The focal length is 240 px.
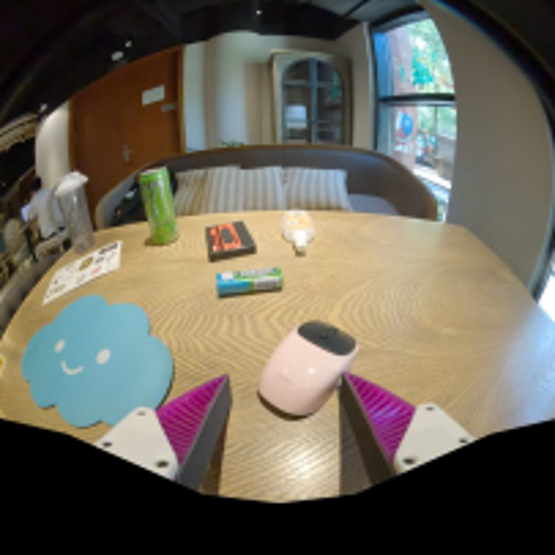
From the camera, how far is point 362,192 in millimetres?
1317

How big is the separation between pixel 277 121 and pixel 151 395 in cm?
254.2

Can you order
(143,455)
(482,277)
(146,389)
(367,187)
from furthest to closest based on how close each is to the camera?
(367,187) > (482,277) > (146,389) > (143,455)

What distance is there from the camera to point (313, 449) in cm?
14.8

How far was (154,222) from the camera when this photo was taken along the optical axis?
1.358ft

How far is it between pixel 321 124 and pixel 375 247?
244.9 centimetres

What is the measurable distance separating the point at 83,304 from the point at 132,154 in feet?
10.156

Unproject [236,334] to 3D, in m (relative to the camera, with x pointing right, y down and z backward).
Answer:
(-0.045, 0.062, -0.252)

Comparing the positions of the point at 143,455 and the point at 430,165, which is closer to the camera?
the point at 143,455

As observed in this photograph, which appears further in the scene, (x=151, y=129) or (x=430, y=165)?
(x=151, y=129)

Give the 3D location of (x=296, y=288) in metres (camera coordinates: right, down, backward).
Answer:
(0.025, 0.014, -0.317)

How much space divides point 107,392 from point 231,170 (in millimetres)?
1309

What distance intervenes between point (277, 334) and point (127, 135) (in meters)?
3.379

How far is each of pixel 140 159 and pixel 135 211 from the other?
2.007 meters

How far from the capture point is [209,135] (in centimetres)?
237.9

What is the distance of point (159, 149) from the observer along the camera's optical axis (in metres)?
2.430

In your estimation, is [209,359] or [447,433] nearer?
[447,433]

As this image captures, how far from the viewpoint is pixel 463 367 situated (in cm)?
18.8

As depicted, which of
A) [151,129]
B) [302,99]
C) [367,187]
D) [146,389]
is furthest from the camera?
[151,129]

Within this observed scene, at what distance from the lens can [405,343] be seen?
0.752 ft

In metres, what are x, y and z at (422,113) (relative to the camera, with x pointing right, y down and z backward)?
(1.104, -1.279, -1.223)

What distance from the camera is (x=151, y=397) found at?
0.586ft

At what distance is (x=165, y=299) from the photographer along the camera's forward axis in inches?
11.99
